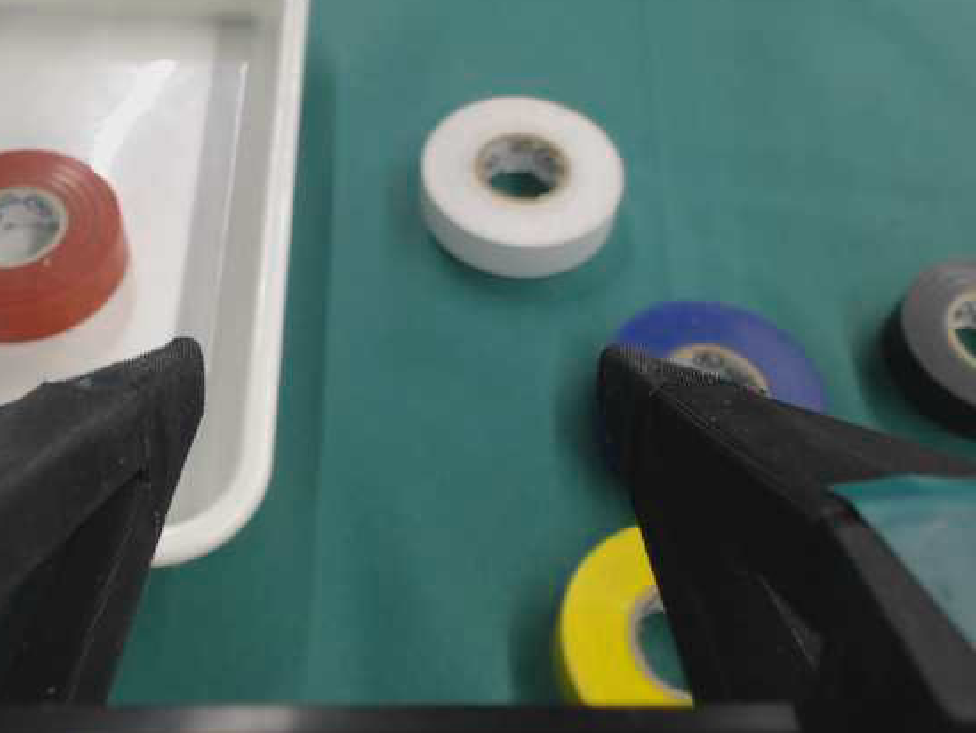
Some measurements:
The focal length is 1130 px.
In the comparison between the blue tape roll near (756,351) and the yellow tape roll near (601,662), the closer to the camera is the yellow tape roll.
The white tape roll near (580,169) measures 7.3 cm across.
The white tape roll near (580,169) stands 1.9 cm high.
